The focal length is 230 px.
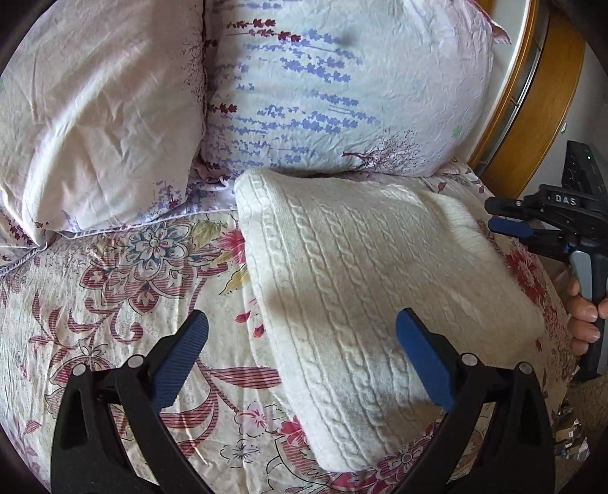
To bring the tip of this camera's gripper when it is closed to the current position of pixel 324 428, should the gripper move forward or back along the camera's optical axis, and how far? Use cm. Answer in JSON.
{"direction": "back", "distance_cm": 3.9}

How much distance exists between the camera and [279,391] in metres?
0.14

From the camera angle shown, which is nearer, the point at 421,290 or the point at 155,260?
the point at 421,290

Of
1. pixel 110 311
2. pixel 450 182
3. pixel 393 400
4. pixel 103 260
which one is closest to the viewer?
pixel 393 400

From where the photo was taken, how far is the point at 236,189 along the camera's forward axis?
0.20 metres

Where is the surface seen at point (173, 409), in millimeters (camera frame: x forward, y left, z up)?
(114, 89, -112)

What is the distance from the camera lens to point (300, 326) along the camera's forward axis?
12.0 cm

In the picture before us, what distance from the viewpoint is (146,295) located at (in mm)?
156

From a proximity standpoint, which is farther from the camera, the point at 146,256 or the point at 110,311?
the point at 146,256

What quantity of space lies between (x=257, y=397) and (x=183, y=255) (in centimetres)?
13.0

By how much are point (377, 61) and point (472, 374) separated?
0.23 m

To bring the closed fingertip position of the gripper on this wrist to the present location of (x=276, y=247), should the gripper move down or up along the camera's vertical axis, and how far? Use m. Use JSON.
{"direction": "up", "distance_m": 0.034}

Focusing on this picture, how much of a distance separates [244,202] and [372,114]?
0.497 feet

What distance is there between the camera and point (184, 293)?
165 millimetres

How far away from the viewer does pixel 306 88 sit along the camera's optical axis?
16.9 cm

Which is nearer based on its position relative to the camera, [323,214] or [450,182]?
[323,214]

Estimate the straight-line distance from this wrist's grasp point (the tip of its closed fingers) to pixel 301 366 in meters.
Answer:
0.03

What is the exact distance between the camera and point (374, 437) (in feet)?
0.29

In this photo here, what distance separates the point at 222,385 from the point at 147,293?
0.09m

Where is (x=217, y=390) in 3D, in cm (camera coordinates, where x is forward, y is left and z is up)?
(13.1, 5.8, -9.8)

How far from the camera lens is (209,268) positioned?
18.3 cm

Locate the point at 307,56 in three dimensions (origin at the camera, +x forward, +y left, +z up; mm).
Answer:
(148, -4, 161)

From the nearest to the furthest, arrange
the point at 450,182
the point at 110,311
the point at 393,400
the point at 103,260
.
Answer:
the point at 393,400
the point at 110,311
the point at 103,260
the point at 450,182

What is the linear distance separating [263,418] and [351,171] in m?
0.29

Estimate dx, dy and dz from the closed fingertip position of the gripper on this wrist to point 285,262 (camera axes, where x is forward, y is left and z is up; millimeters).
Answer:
(11, 10, 25)

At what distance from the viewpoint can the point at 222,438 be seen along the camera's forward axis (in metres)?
0.11
